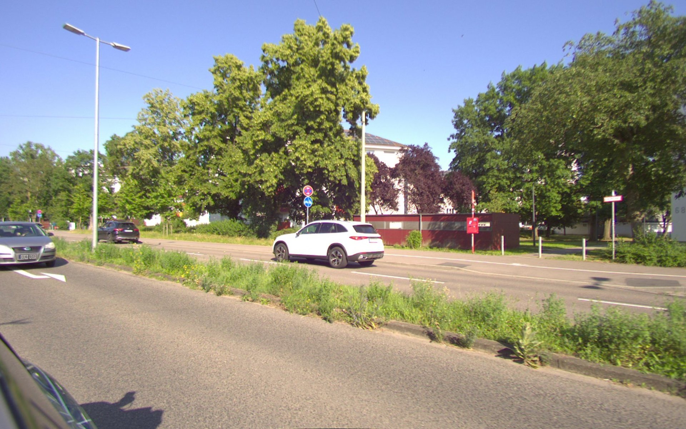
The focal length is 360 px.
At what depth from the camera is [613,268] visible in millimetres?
12101

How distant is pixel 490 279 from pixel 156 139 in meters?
43.2

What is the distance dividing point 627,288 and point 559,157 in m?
45.5

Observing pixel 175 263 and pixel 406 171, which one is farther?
pixel 406 171

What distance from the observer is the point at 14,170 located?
7313 centimetres

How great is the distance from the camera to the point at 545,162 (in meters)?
43.9

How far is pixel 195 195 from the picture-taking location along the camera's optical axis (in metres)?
35.1

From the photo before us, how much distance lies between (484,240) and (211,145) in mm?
26338

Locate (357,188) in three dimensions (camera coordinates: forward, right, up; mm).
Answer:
(30820, 1747, 2039)

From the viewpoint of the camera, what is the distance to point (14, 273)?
1006 cm

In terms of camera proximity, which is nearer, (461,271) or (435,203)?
(461,271)

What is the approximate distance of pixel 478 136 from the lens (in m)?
49.5

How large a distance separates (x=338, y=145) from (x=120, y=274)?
20.0 m

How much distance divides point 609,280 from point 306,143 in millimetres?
18034

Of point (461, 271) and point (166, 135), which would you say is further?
point (166, 135)

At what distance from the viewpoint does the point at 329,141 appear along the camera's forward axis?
27.5 metres

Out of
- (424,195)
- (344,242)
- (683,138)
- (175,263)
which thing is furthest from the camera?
(424,195)

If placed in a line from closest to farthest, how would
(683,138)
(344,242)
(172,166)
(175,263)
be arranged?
(175,263) < (344,242) < (683,138) < (172,166)

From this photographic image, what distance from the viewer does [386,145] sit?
58885 millimetres

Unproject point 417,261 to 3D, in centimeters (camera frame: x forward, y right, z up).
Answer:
(1429, 322, -187)

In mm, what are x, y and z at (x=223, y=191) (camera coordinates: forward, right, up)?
(34044, -10945, 2061)

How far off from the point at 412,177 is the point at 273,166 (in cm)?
1685

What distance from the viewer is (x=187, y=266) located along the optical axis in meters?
8.77
